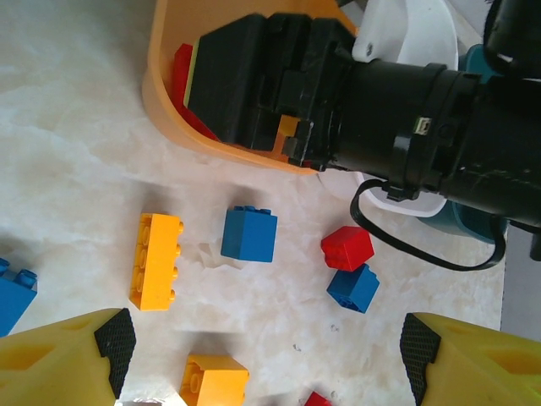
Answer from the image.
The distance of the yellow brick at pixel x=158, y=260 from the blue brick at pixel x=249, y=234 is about 72 millimetres.
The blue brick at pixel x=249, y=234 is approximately 44 millimetres in width.
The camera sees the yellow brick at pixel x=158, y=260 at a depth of 219 millimetres.
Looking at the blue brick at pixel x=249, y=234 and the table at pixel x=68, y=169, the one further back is the blue brick.
